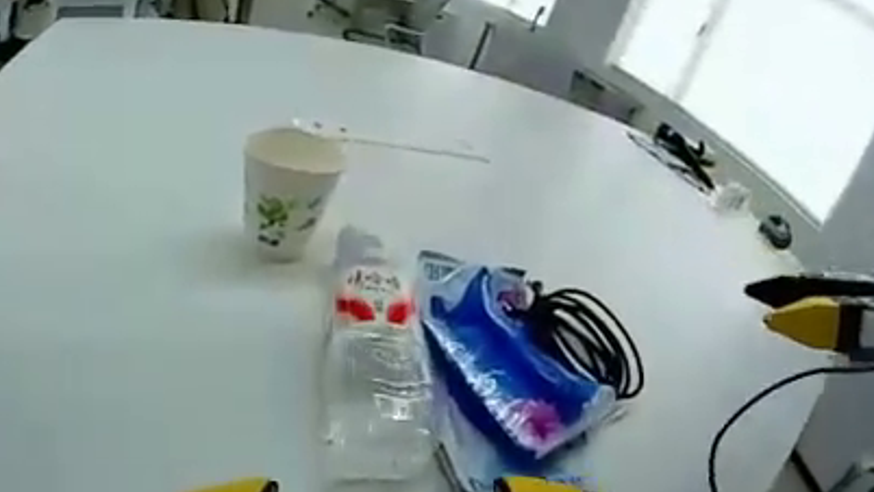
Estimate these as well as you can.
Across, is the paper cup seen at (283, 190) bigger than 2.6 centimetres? Yes
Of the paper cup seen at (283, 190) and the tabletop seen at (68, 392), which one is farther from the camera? paper cup
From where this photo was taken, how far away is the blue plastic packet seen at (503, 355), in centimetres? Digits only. 29
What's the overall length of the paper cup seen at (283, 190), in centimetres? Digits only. 10
